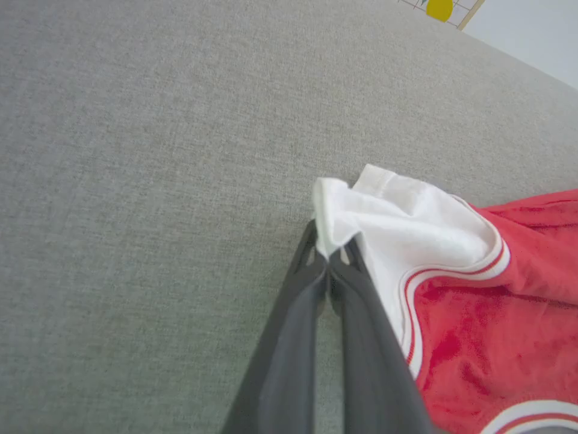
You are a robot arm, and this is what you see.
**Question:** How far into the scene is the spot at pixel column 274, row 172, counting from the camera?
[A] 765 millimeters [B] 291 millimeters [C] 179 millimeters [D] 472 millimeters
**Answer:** [C]

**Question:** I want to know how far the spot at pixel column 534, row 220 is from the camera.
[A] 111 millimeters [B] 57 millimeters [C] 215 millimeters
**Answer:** [C]

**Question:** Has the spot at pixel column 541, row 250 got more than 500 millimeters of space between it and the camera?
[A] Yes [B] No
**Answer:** [B]

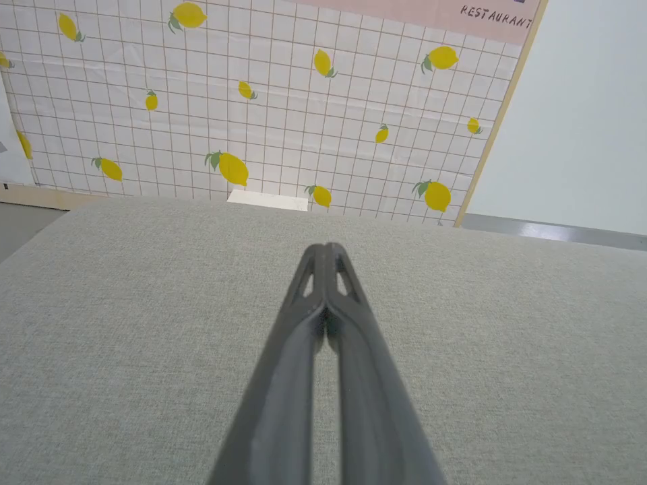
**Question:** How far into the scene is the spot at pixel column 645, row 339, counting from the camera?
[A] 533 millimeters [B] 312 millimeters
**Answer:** [B]

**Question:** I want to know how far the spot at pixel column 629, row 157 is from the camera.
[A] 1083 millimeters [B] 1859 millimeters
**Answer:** [A]

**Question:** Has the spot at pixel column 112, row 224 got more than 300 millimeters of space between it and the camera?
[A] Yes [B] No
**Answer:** [A]

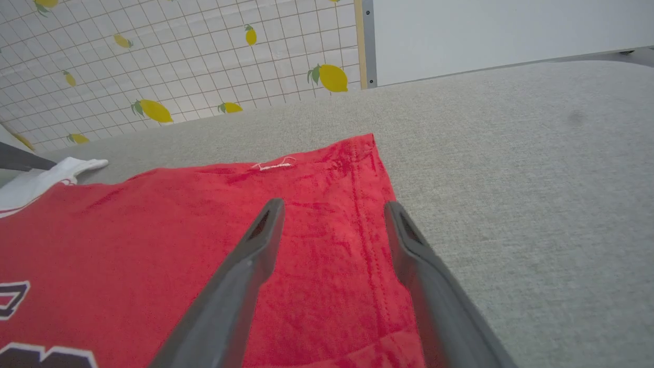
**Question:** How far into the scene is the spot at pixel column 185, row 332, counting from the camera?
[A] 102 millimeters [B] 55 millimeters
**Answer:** [B]

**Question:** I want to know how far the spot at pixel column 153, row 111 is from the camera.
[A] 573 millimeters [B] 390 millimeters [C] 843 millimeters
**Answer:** [C]

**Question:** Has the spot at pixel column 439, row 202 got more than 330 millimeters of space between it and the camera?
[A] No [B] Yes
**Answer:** [A]

